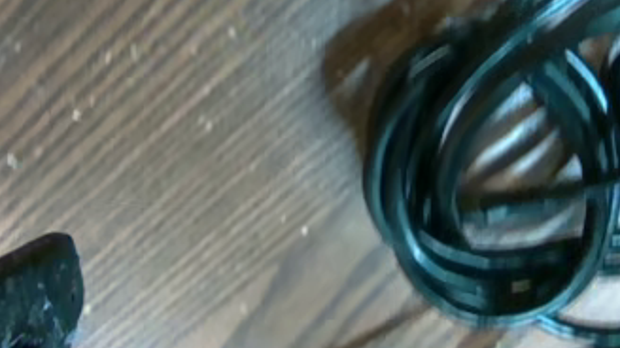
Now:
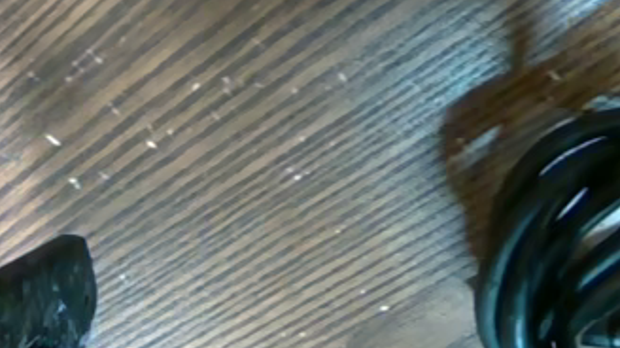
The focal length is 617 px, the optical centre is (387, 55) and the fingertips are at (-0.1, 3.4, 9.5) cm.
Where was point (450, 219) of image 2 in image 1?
[344, 142]
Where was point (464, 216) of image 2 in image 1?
[354, 138]
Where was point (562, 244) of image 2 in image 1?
[425, 137]
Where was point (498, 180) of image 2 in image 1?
[370, 98]
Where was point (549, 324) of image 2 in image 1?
[429, 207]
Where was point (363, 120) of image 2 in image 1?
[257, 67]
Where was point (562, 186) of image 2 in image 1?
[418, 93]
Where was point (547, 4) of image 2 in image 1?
out of view
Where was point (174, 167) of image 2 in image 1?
[100, 133]
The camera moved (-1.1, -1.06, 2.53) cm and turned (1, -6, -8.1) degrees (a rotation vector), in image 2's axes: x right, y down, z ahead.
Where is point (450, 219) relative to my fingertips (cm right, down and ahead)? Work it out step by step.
Same point in image 1: (344, 142)
Lens distortion: small
With the camera's turn undone = (344, 142) rotated by (-1, 6, 8.1) degrees = (396, 150)
Disparity in y = 150 - 219 = -69 px
Pixels from centre = 150 - 55 = 95 px
Depth = (focal length * move down - pixels from centre * move ahead) / disparity = (617 * (-1.06) - 95 * 2.53) / (-69) = (-654.02 - 240.35) / (-69) = -894.37 / (-69) = 13.0 cm
Right of the camera = (x - centre x) * depth / focal length = (450 - 387) * 13.0 / 617 = 1.3 cm
Down from the camera = (y - centre y) * depth / focal length = (219 - 55) * 13.0 / 617 = 3.5 cm
From the fingertips = (right, down, depth) - fingertips = (1.3, 3.5, 13.0) - (-0.1, 3.4, 9.5) = (1.4, 0.1, 3.5) cm
Between the fingers? no
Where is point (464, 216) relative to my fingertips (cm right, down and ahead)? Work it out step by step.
Same point in image 1: (354, 138)
Lens distortion: small
With the camera's turn undone = (354, 138) rotated by (-1, 6, 8.1) degrees = (406, 148)
Disparity in y = 148 - 216 = -68 px
Pixels from centre = 148 - 55 = 93 px
Depth = (focal length * move down - pixels from centre * move ahead) / disparity = (617 * (-1.06) - 93 * 2.53) / (-68) = (-654.02 - 235.29) / (-68) = -889.31 / (-68) = 13.1 cm
Right of the camera = (x - centre x) * depth / focal length = (464 - 387) * 13.1 / 617 = 1.6 cm
Down from the camera = (y - centre y) * depth / focal length = (216 - 55) * 13.1 / 617 = 3.4 cm
From the fingertips = (right, down, depth) - fingertips = (1.6, 3.4, 13.1) - (-0.1, 3.4, 9.5) = (1.7, 0.0, 3.6) cm
Between the fingers? no
